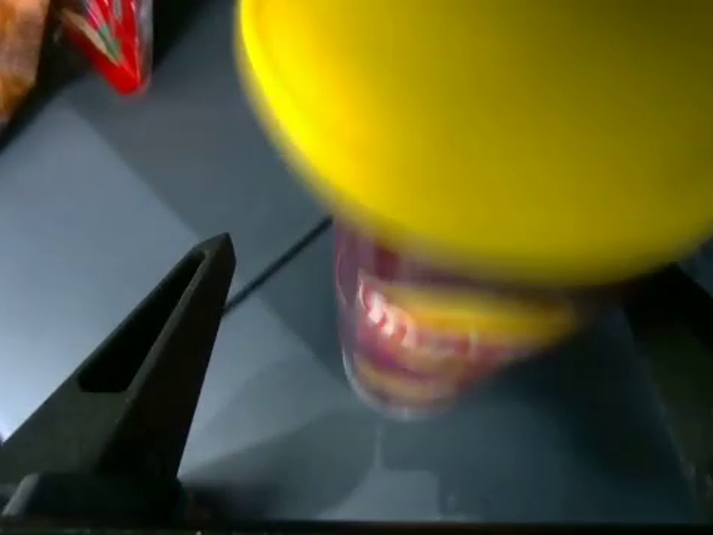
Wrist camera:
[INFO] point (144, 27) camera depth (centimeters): 30.9
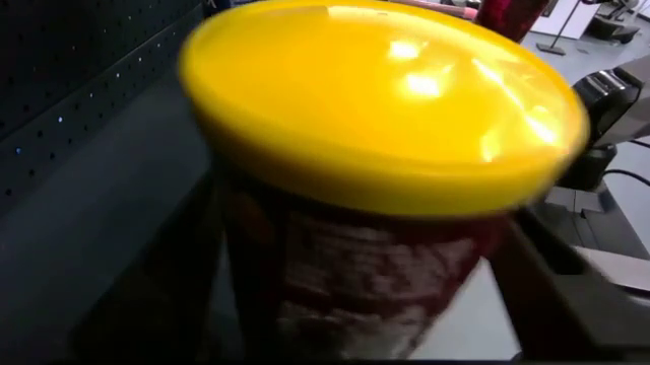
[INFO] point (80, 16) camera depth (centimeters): 30.7
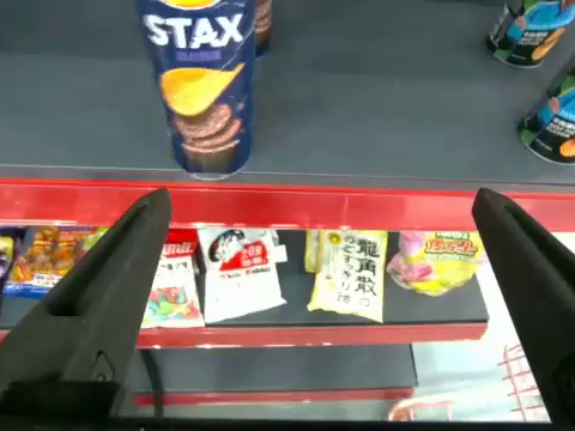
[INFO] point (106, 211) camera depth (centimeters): 32.6
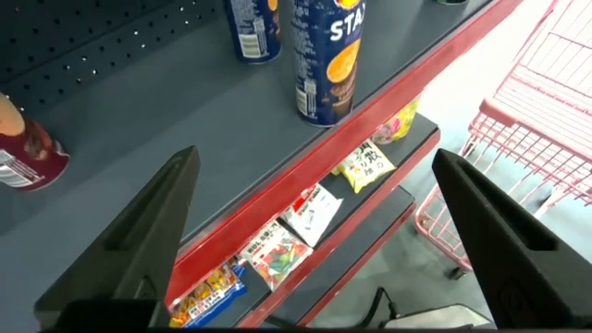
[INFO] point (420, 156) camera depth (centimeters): 85.3
